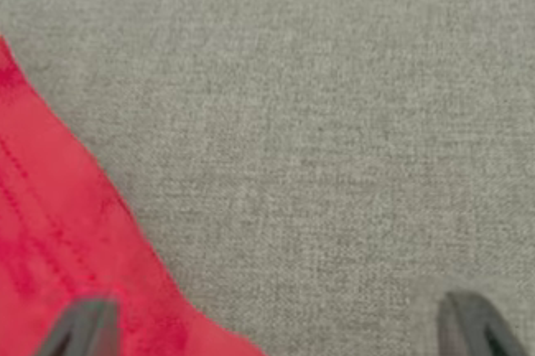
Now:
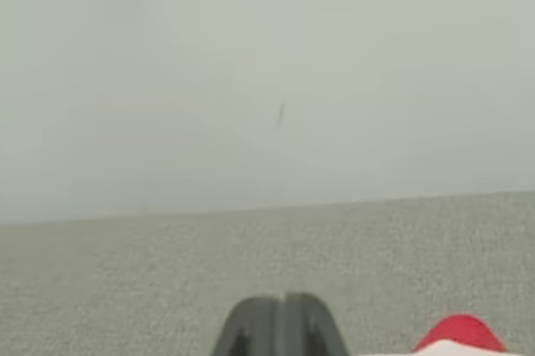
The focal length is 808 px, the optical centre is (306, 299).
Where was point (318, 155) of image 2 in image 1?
out of view
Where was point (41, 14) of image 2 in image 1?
out of view
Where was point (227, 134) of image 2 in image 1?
out of view
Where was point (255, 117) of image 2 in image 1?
out of view
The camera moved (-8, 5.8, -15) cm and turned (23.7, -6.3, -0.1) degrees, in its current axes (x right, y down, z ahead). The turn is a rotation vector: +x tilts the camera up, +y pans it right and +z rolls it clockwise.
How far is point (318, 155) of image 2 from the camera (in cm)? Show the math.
In image 1: out of view, so can't triangulate
Estimated depth ≈ 57.9 cm
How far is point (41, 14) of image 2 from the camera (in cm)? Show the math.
In image 1: out of view, so can't triangulate
Estimated depth ≈ 55.8 cm
